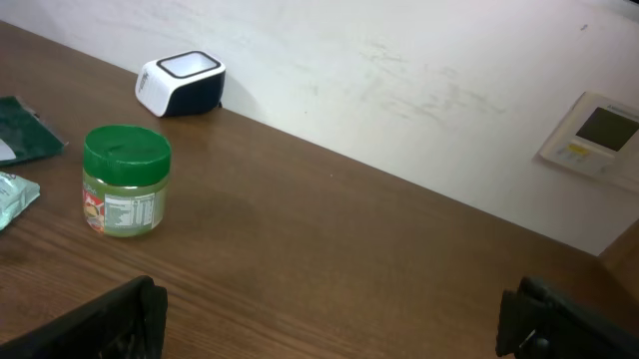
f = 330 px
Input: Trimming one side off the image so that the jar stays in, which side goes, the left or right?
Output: right
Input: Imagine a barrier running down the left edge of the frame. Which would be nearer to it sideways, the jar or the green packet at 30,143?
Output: the green packet
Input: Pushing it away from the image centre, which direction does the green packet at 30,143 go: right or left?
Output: left
